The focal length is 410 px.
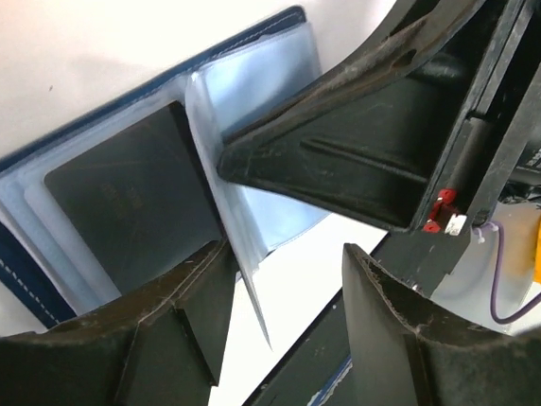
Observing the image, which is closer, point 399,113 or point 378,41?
point 399,113

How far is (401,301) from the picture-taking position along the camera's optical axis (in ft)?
0.28

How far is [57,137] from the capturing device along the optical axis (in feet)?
0.45

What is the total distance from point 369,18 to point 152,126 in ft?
0.49

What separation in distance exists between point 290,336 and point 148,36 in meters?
0.19

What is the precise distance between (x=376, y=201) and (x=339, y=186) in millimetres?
17

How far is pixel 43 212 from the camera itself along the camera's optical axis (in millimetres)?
135

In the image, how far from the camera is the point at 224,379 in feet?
0.73

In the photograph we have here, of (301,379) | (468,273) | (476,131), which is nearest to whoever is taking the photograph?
(476,131)

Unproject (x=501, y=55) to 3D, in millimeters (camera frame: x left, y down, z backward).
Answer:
(-74, -47, -126)

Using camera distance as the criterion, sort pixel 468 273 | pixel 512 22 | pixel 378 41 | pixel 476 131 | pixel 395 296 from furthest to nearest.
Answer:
pixel 468 273
pixel 378 41
pixel 476 131
pixel 512 22
pixel 395 296

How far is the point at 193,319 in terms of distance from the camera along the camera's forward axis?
9.6 cm

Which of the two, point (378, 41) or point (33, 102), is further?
point (378, 41)

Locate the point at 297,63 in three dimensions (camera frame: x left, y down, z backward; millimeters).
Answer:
(-13, -68, -200)

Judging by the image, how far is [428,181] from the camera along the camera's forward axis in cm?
14.9

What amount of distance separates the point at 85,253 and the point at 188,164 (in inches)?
1.98

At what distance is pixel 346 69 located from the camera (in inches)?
6.38

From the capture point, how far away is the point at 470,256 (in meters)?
0.47

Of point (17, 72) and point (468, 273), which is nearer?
point (17, 72)

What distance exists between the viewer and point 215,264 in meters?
0.12

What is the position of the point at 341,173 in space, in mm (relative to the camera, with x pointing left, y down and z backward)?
(-28, -11, -159)

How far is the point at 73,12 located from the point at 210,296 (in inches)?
3.81

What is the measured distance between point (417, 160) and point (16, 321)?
0.15 metres
